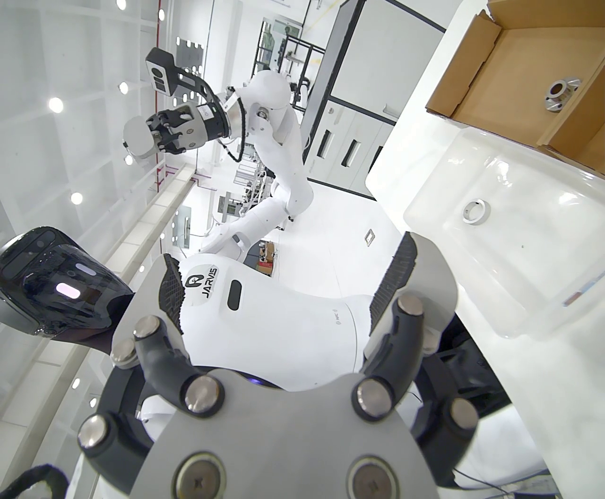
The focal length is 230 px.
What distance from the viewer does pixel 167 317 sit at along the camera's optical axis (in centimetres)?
8.7

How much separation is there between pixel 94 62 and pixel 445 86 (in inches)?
200.71

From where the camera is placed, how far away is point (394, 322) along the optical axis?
0.070 meters

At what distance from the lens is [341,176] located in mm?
1086

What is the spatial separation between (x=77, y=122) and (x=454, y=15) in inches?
189.81

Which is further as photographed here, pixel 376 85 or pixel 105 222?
pixel 105 222

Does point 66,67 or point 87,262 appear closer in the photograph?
point 87,262

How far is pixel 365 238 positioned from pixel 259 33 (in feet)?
15.406

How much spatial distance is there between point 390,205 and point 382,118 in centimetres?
49.0

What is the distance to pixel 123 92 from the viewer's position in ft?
13.249

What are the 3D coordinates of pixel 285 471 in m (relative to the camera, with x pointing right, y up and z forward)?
(-0.001, -0.049, 0.046)

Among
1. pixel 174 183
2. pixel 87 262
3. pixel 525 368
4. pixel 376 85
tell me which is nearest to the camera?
pixel 525 368

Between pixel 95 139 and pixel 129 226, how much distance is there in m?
1.897

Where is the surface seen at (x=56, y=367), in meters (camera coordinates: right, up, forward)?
(-3.319, -1.805, 3.056)

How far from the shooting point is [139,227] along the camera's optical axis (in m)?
5.010

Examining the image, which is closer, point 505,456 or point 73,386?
point 505,456

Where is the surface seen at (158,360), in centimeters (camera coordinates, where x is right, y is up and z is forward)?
(-3.7, -3.4, 6.3)

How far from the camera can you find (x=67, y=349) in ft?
10.514

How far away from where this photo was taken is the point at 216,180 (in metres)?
5.714

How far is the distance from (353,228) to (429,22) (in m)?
1.767

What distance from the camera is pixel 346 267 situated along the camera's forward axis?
2.401 m

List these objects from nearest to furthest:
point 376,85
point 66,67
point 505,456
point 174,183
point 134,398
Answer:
point 134,398 < point 505,456 < point 376,85 < point 66,67 < point 174,183

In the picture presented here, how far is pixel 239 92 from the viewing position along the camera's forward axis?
37.4cm
